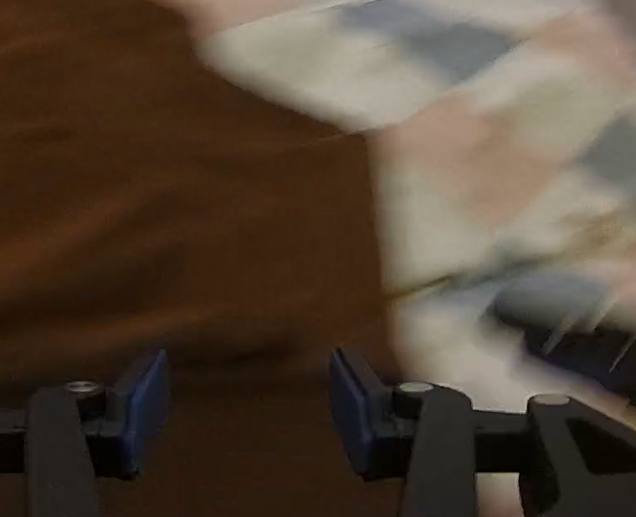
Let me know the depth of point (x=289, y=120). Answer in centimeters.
The camera is 38.0 centimeters from point (x=289, y=120).
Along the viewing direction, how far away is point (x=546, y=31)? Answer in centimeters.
About 60.2 centimeters.
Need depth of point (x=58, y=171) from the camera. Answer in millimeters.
271 millimeters or so.
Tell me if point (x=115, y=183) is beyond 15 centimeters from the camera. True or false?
True.
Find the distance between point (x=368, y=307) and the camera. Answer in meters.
I'd estimate 0.326 meters.
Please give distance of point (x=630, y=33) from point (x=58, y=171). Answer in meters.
Best guess: 1.905 meters.
